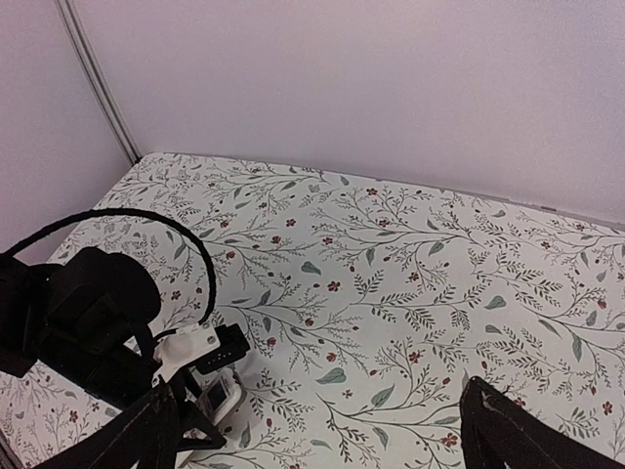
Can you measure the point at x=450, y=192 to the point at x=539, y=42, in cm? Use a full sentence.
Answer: The distance separating the point at x=450, y=192 and the point at x=539, y=42 is roughly 28.4 cm.
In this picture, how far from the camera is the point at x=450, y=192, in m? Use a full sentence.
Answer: The depth of the point at x=450, y=192 is 0.525 m.
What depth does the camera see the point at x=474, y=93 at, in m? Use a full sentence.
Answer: The point at x=474, y=93 is at a depth of 0.410 m.
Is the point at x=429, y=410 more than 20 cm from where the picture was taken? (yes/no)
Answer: Yes
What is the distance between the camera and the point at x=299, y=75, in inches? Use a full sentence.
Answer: The point at x=299, y=75 appears at a camera distance of 19.7 in.
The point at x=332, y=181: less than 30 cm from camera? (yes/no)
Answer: No
